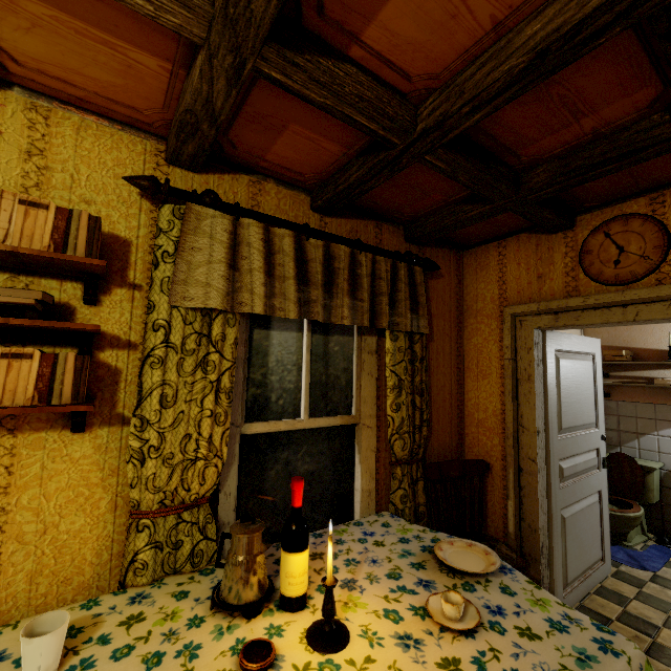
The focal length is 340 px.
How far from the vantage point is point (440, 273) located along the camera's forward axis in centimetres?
289

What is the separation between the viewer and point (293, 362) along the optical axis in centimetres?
210

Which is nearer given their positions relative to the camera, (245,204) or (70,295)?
(70,295)

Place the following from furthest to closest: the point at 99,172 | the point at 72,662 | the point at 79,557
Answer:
the point at 99,172
the point at 79,557
the point at 72,662

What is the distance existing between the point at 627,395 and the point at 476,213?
365cm

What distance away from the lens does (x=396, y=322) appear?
7.46ft

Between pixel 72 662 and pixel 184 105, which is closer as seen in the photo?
pixel 72 662

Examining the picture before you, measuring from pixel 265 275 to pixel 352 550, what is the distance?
4.82ft

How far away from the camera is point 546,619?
4.14 feet

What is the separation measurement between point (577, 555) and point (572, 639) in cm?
194

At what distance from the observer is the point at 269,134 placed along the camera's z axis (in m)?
1.65

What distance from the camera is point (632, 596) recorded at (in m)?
2.73

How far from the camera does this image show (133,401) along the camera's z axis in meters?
1.55

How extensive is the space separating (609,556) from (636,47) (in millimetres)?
3771

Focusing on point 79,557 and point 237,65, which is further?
point 79,557

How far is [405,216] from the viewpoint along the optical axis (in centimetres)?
250

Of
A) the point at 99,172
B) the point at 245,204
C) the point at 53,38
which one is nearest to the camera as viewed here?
the point at 53,38

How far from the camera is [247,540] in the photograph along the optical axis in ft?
4.26

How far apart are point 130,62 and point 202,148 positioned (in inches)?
14.7

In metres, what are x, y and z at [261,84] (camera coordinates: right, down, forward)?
(-0.30, -1.01, 1.35)

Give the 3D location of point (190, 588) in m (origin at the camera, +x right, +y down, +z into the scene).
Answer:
(-0.60, 1.04, 1.38)

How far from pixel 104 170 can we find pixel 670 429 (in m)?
5.64

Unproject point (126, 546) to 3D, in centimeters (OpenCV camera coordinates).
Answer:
(-88, 89, 141)
